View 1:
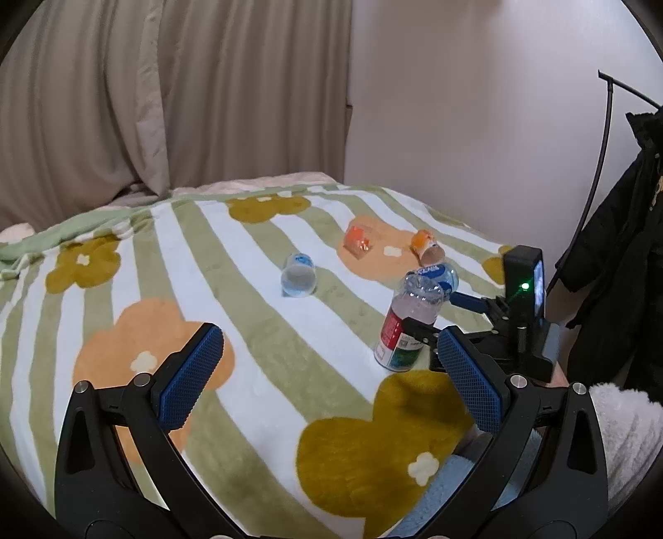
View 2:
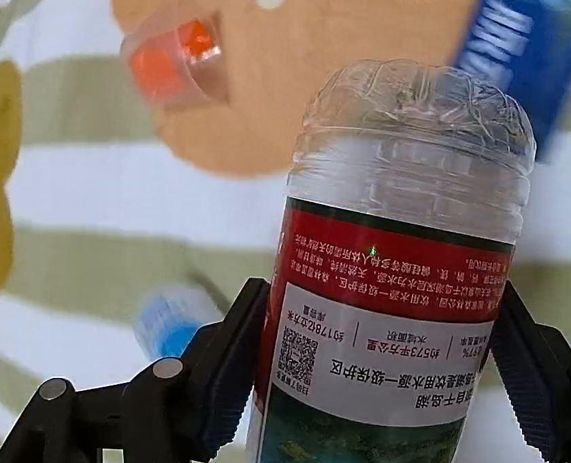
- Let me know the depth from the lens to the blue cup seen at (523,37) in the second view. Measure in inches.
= 5.5
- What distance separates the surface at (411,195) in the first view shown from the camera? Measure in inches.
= 42.2
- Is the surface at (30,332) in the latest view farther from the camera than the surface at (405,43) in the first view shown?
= nope
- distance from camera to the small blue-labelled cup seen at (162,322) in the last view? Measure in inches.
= 9.6
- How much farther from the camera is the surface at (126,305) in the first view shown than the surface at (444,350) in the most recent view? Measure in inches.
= 10.8
